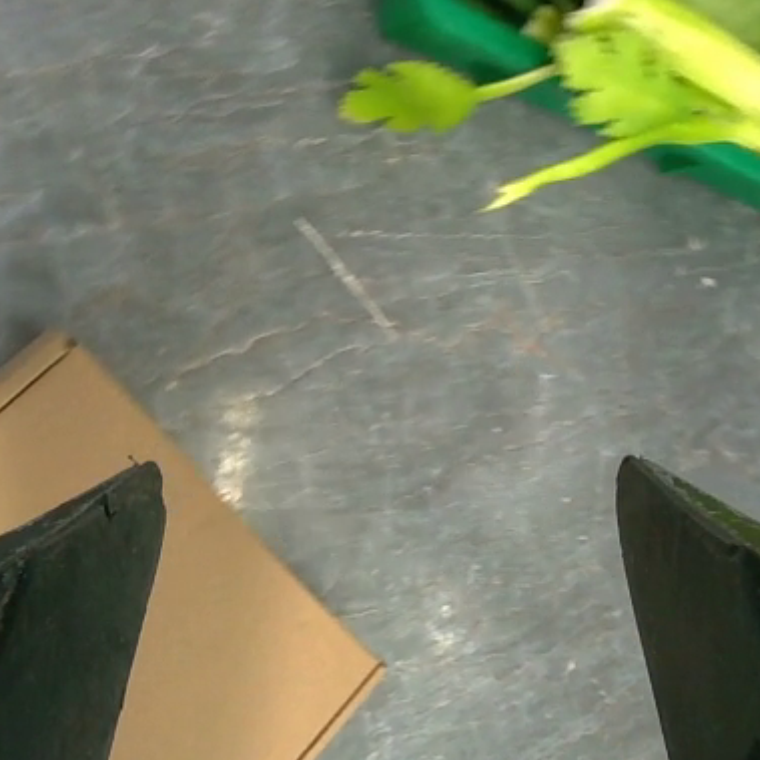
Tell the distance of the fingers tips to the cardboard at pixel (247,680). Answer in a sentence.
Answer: The cardboard at pixel (247,680) sits 6.8 inches from the gripper's fingertips.
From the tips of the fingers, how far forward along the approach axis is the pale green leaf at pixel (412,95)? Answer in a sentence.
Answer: In the gripper's forward direction, the gap from the tips to the pale green leaf at pixel (412,95) measures 8.3 inches.
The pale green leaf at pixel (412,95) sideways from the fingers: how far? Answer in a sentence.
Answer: The TCP must translate sideways to align with the pale green leaf at pixel (412,95), by 0.3 inches right.
